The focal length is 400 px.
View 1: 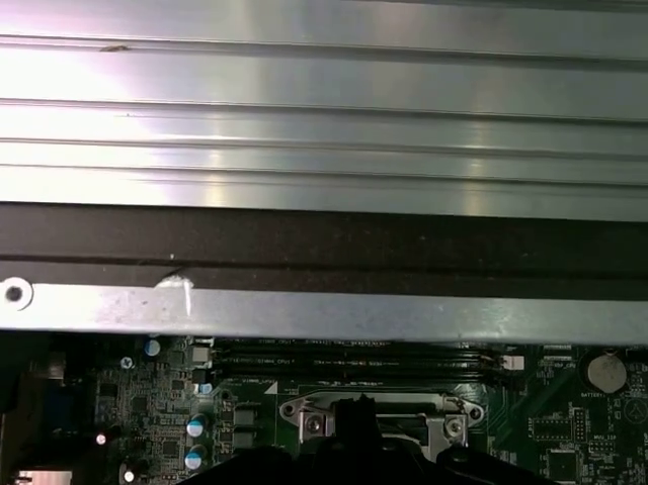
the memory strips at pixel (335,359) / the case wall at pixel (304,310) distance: 0.152 meters
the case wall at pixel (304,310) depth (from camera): 0.058 meters
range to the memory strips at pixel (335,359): 0.202 meters
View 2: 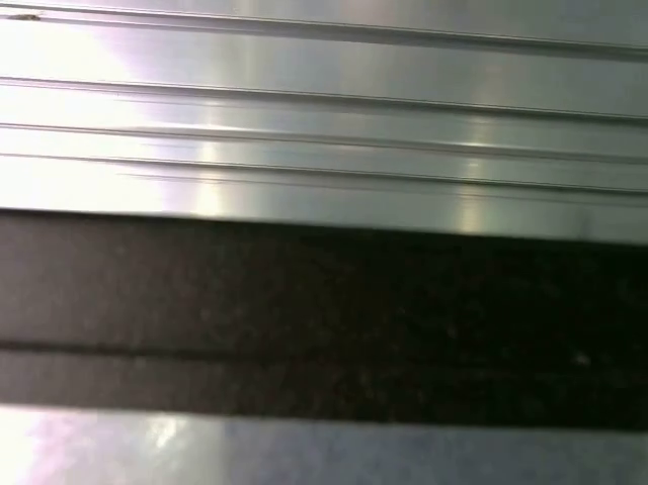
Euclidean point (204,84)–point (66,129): 0.076 meters
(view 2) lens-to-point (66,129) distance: 0.207 meters
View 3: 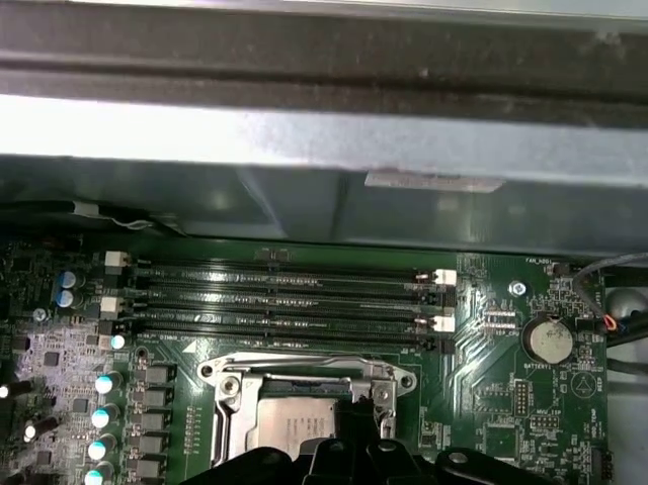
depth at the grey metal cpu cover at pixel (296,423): 0.178 meters
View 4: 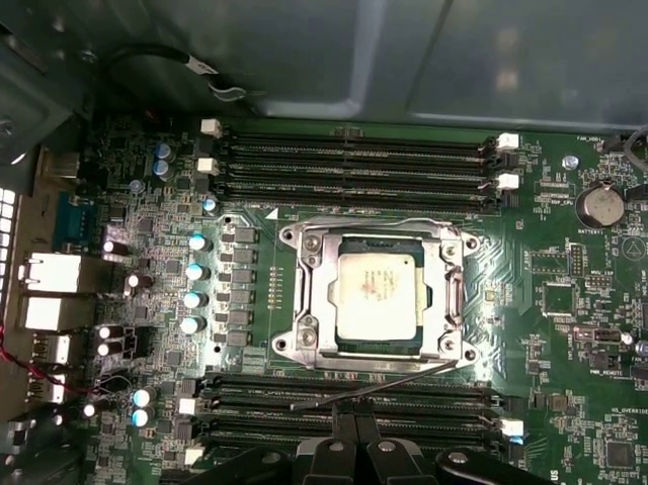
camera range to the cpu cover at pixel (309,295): 0.198 meters
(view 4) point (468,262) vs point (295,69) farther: point (468,262)
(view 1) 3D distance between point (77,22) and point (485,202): 0.271 meters
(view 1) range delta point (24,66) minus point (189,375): 0.039 meters
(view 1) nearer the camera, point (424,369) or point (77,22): point (424,369)
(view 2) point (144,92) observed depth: 0.207 meters
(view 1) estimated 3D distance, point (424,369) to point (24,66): 0.290 meters
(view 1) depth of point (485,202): 0.243 meters
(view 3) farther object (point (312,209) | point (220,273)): point (220,273)
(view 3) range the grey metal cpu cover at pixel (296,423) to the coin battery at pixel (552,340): 0.124 meters
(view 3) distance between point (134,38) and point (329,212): 0.084 meters
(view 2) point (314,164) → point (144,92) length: 0.096 meters
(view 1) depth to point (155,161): 0.242 meters
